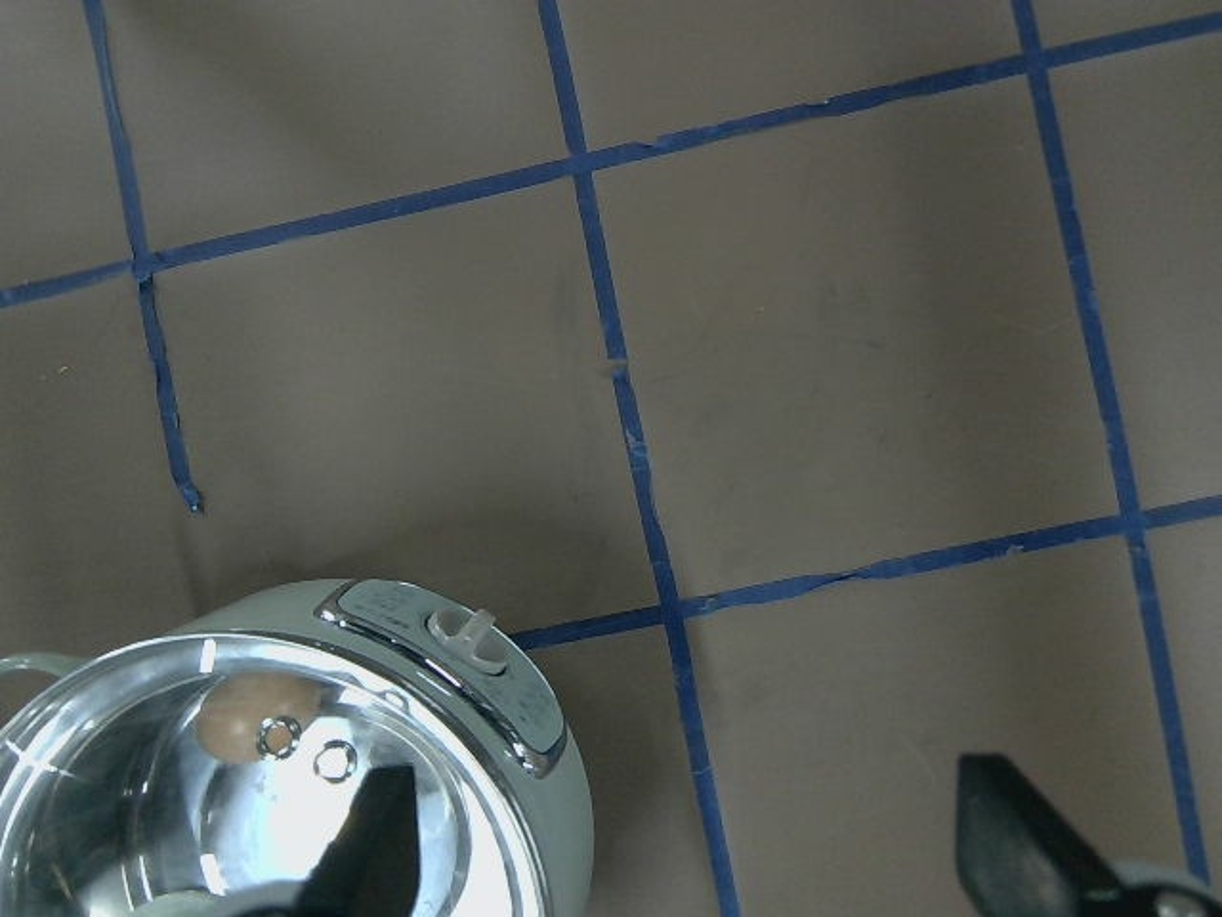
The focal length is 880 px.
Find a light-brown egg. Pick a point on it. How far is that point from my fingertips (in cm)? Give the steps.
Where the fingertips would meet: at (682, 784), depth ≈ 16.0 cm
Light-brown egg: at (252, 711), depth ≈ 39.5 cm
Forward = object depth − fingertip depth = 39.5 − 16.0 = 23.5 cm
Right of the fingertips ≈ -17.7 cm
Down from the fingertips ≈ 5.6 cm
Straight-line distance = √(forward² + right² + down²) = √(23.5² + (-17.7)² + 5.6²) = 29.9 cm
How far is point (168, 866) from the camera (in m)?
0.423
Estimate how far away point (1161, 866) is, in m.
0.439
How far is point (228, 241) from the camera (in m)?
0.468
